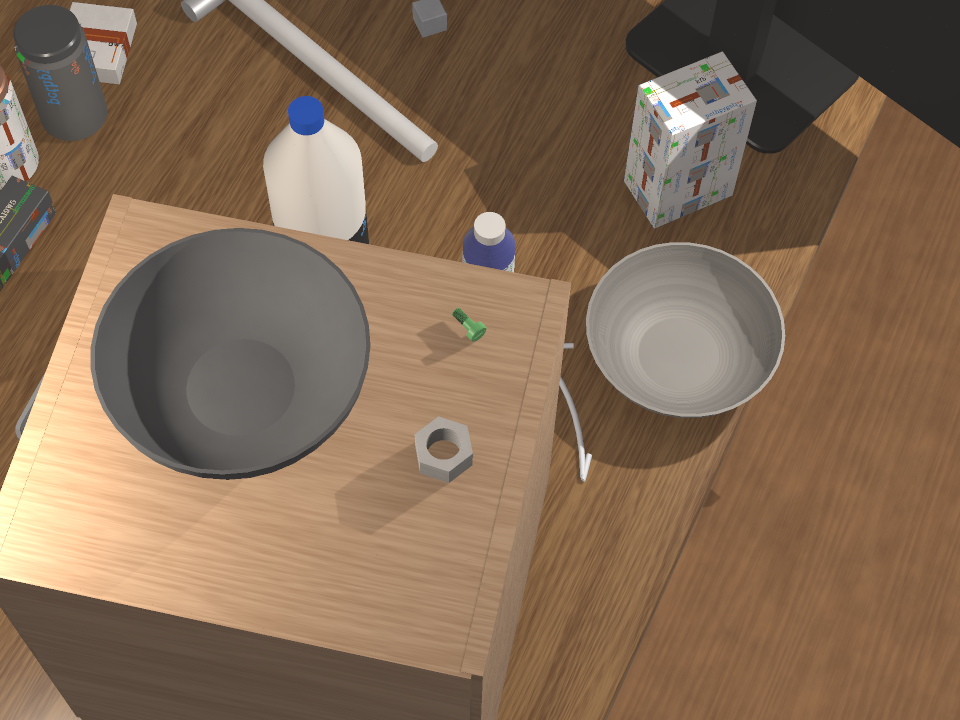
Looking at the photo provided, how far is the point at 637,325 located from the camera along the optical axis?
1.725 metres

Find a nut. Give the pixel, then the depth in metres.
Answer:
[438, 434], 1.248 metres

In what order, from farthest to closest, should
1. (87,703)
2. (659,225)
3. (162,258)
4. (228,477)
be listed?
1. (659,225)
2. (87,703)
3. (162,258)
4. (228,477)

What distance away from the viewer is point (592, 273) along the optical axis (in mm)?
1760

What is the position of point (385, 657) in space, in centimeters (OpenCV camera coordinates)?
(-6.5, 20.4, 118.1)

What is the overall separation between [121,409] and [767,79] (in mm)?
919

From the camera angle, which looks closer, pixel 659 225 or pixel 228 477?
pixel 228 477

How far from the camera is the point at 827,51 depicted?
1.764 meters

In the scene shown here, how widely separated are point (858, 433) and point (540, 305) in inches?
48.69

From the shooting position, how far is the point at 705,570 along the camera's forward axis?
2.339m

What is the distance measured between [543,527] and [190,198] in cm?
51.5

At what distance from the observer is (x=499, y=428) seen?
1263mm

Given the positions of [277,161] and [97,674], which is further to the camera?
[277,161]

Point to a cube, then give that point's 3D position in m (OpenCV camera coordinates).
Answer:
(429,17), at (-0.055, -0.373, 1.874)

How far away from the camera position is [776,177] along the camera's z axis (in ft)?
5.961

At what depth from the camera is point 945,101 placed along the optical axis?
168.2 cm

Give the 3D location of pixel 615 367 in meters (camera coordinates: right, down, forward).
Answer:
(0.133, 0.007, 1.687)

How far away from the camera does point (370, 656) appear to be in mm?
1181

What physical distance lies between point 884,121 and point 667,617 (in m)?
0.897
